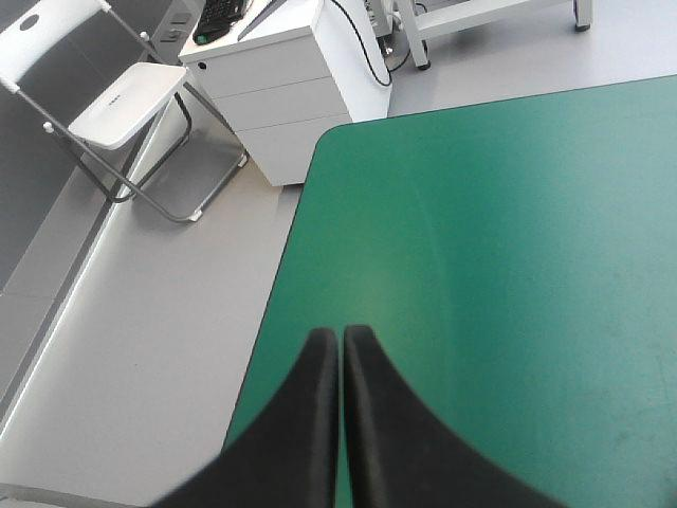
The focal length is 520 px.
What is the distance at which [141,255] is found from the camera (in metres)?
2.038

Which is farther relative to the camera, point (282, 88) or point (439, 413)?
point (282, 88)

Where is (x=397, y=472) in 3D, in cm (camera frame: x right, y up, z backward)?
(0.8, -3.0, -6.5)

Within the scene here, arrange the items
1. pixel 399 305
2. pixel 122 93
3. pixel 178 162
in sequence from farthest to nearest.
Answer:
pixel 178 162 > pixel 122 93 > pixel 399 305

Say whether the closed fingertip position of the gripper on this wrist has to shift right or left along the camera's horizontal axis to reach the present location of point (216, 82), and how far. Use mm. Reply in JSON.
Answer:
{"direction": "left", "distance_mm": 347}

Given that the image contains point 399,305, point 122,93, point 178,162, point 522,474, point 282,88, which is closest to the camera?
point 522,474

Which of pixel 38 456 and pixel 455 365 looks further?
pixel 38 456

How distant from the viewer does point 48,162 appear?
2.300 metres

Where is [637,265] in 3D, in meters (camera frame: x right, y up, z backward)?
(0.254, -0.031, -0.444)

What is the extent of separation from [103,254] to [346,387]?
2233 mm

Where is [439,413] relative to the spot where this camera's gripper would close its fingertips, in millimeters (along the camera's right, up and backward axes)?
(84, -120, -309)

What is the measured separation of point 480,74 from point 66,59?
1736 millimetres

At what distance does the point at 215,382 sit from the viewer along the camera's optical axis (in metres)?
1.559

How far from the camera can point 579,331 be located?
428 mm

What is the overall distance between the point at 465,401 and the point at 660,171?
11.09 inches

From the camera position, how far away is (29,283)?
2121 millimetres

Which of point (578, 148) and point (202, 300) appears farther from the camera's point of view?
point (202, 300)

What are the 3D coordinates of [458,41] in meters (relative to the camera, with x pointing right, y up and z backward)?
(0.487, 0.731, -2.067)

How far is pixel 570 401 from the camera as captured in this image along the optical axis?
0.399 m

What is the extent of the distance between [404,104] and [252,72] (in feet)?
2.270

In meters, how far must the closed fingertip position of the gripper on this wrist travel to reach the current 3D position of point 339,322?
0.401

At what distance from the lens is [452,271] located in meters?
0.505

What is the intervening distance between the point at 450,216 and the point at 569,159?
5.20 inches

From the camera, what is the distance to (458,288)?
0.492 metres

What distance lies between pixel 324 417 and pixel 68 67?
2596 mm

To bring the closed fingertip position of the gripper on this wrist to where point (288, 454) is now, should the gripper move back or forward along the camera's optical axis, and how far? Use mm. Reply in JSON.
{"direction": "back", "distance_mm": 50}

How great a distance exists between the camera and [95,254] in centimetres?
214.5
